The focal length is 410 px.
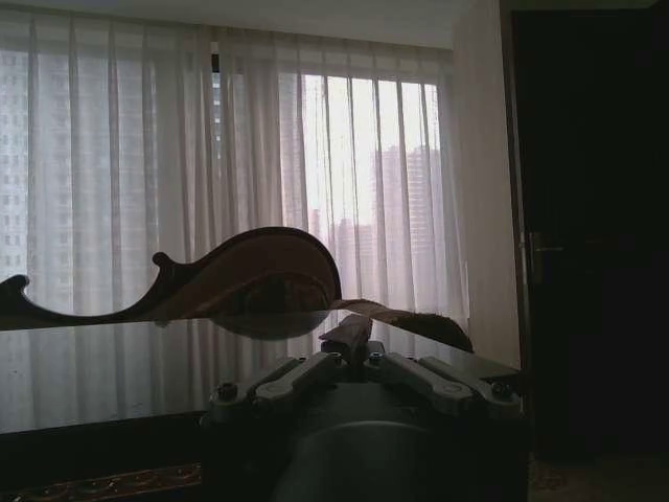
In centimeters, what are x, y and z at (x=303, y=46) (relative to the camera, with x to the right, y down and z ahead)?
(-16.6, -133.8, 262.2)

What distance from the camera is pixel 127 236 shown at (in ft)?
7.523

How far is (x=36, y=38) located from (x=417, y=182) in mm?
2373

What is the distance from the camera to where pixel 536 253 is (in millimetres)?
1782

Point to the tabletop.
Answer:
(106,378)

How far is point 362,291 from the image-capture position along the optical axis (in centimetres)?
262.9

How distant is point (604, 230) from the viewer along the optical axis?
5.852 ft

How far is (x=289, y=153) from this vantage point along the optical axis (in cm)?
257.1

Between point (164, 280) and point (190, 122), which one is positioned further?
point (190, 122)

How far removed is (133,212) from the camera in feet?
7.567

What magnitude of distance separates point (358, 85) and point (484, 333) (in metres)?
1.748

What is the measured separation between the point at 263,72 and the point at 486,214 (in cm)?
160.6

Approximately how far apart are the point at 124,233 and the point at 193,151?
61.8 cm

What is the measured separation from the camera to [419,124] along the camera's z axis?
2.791m

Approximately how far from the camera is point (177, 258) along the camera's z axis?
2354mm

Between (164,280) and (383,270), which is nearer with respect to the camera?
(164,280)

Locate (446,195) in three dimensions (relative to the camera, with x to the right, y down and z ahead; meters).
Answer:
(0.811, -0.407, 2.819)
